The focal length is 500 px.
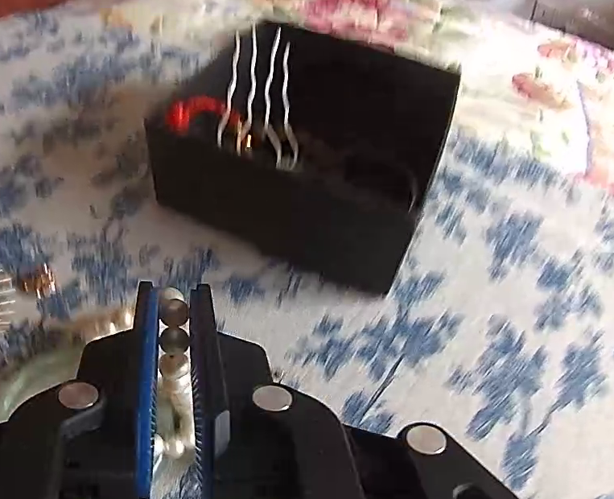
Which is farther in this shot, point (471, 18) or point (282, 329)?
point (471, 18)

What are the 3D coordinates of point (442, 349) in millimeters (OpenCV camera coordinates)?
(63, 45, 216)

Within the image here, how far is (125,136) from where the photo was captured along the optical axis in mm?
281

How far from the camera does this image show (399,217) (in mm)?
187

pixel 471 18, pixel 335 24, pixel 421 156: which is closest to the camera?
pixel 421 156

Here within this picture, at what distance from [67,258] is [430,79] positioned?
0.715 ft

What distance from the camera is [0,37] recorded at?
356 mm

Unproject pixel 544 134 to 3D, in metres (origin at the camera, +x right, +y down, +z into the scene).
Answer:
(0.454, -0.190, 0.834)

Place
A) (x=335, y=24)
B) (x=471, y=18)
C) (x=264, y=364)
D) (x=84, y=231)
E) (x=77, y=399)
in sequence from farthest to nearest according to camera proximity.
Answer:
(x=471, y=18) → (x=335, y=24) → (x=84, y=231) → (x=264, y=364) → (x=77, y=399)

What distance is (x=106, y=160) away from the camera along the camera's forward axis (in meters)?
0.27

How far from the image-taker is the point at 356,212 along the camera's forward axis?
19.4 centimetres

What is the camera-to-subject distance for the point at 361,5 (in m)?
1.10

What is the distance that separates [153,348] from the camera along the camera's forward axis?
93 mm

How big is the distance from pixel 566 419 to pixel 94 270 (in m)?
0.23

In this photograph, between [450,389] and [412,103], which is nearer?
[450,389]

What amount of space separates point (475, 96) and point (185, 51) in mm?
698

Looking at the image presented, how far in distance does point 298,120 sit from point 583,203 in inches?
7.85

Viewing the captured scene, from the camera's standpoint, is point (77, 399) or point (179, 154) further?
point (179, 154)

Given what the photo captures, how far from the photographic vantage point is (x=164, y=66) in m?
0.34

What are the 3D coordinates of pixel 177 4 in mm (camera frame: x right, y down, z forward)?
(-264, -531, 955)

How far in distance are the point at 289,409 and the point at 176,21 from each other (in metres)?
1.01

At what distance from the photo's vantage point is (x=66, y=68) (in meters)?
0.33

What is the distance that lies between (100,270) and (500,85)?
942 mm
